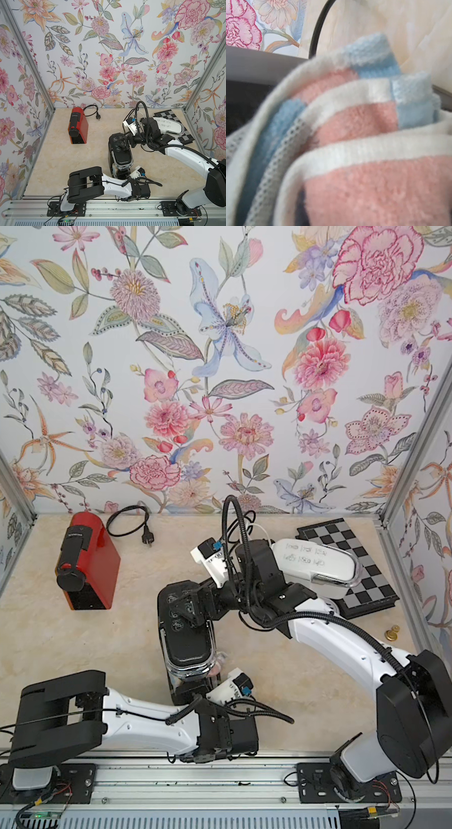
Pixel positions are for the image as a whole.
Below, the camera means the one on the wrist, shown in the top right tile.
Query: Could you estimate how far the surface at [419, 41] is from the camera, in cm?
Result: roughly 16.8 centimetres
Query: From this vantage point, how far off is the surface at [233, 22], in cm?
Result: roughly 58.8 centimetres
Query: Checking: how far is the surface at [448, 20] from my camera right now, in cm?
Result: roughly 14.3 centimetres
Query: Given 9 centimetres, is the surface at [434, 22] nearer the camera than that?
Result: no
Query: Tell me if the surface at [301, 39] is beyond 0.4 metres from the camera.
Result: yes
